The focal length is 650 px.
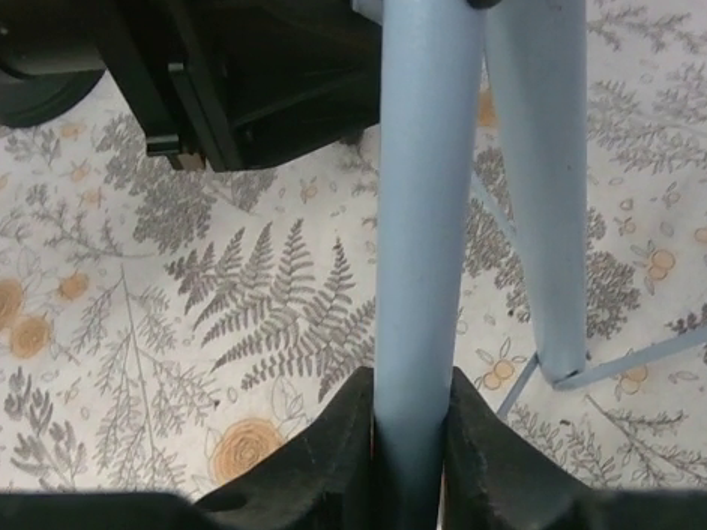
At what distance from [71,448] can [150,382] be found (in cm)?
5.5

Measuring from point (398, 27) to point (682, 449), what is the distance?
24.3cm

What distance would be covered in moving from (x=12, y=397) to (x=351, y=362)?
0.208m

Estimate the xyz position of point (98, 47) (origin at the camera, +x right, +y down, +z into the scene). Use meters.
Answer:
(-0.064, -0.055, 0.172)

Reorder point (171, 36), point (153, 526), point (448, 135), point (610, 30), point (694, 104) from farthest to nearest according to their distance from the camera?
point (610, 30), point (694, 104), point (171, 36), point (448, 135), point (153, 526)

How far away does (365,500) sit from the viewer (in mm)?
114

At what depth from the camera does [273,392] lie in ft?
1.115

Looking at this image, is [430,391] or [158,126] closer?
[430,391]

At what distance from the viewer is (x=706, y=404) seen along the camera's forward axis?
0.270 metres

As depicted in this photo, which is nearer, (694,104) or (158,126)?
(158,126)

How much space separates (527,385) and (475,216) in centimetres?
10.1

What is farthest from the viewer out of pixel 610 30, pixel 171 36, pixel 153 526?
pixel 610 30

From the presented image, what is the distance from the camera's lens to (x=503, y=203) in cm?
35.2

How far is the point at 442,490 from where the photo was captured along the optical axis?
4.70 inches

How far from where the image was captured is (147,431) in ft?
1.156

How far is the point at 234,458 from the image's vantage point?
32.9 cm

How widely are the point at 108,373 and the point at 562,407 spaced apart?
252 mm

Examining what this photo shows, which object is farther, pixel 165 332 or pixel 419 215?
pixel 165 332

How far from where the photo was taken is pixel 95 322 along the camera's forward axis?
0.401 m

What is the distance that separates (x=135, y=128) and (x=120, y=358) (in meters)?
0.178

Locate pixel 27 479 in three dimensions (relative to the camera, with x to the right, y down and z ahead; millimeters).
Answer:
(-176, 117, 362)

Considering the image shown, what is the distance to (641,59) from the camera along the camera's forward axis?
1.219 ft

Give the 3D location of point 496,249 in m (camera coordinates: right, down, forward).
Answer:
(0.076, -0.008, 0.340)
